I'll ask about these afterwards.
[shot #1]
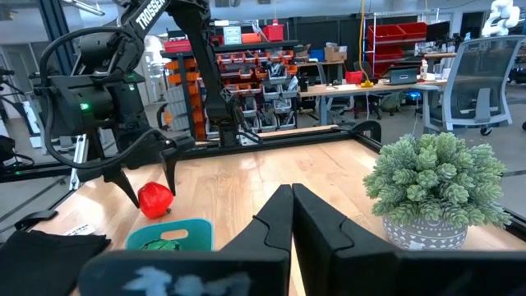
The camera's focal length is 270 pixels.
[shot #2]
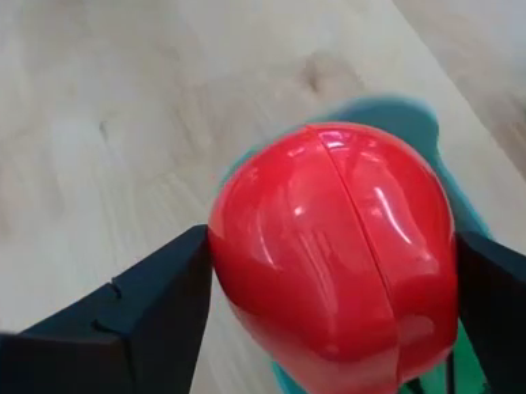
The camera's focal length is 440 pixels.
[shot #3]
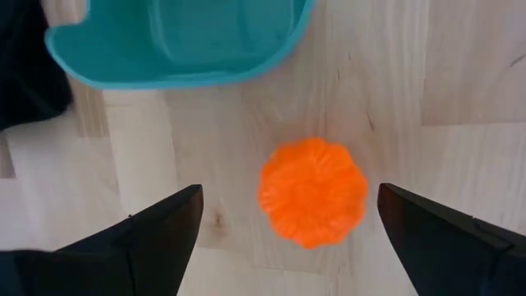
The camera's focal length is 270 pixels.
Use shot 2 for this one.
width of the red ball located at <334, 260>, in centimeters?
5.3
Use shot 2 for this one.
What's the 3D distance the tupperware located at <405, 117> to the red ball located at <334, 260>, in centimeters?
18.4
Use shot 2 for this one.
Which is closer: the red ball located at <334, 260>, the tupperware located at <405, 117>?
red ball
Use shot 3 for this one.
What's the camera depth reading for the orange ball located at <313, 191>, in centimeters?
10.9
